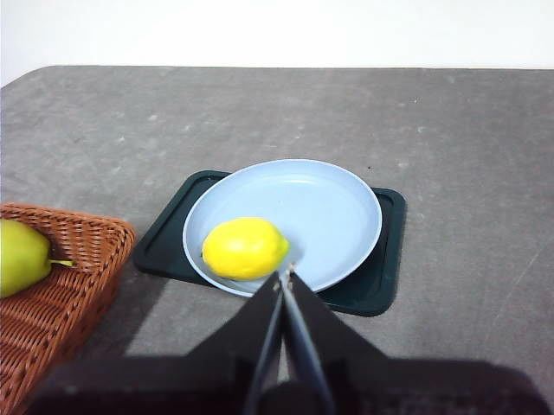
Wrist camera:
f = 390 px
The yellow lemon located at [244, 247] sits 33.6 cm from the camera.
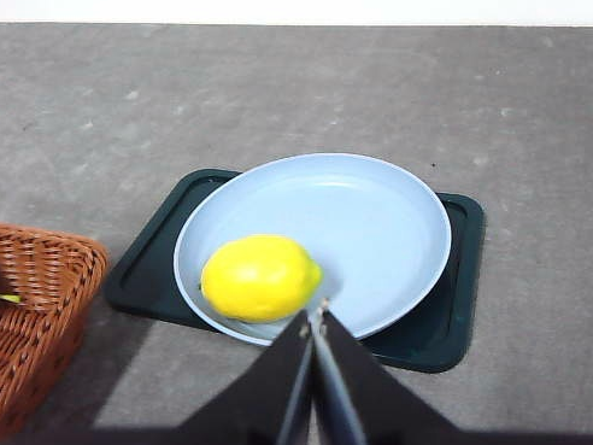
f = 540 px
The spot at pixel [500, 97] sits 54.8 cm from the camera.
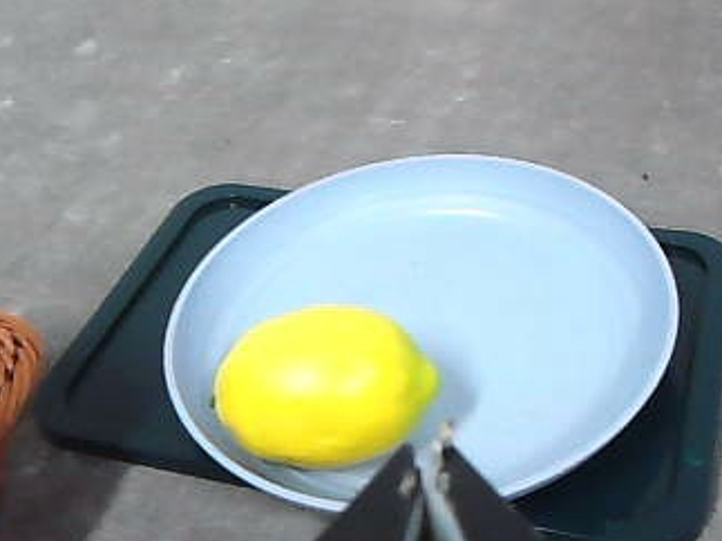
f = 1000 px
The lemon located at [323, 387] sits 33.7 cm from the camera.
